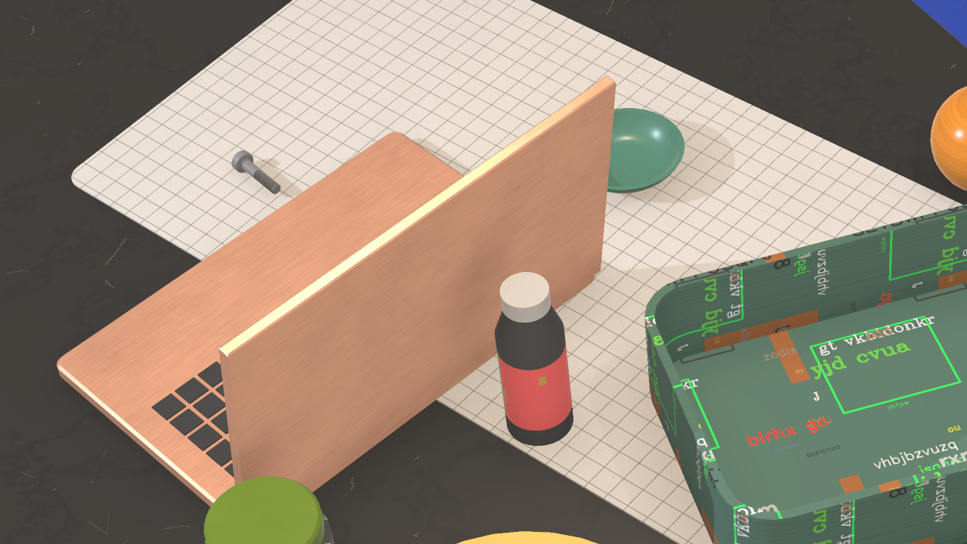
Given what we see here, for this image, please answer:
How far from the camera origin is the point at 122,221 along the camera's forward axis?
1.761 m

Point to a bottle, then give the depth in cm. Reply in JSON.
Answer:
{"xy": [532, 362], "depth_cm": 152.3}

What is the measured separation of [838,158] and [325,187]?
358 millimetres

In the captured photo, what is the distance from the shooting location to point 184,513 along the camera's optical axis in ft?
5.149

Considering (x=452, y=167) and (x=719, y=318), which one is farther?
(x=452, y=167)

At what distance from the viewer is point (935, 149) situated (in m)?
1.679

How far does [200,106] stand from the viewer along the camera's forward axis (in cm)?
183.7

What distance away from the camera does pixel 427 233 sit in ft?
4.820

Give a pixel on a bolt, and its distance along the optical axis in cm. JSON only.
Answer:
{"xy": [248, 165], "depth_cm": 177.1}

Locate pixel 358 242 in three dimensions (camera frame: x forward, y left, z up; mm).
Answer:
(1705, 85, 20)

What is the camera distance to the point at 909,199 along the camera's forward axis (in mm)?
1701

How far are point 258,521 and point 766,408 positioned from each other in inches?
13.56

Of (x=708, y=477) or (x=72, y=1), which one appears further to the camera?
(x=72, y=1)

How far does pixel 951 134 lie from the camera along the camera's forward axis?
65.42 inches

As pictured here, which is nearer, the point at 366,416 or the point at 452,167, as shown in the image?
the point at 366,416

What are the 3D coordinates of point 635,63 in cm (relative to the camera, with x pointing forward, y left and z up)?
(182.5, -11.1, 15.3)

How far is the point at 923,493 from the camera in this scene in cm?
145.0

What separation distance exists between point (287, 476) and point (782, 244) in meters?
0.384

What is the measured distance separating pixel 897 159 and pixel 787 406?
243 millimetres
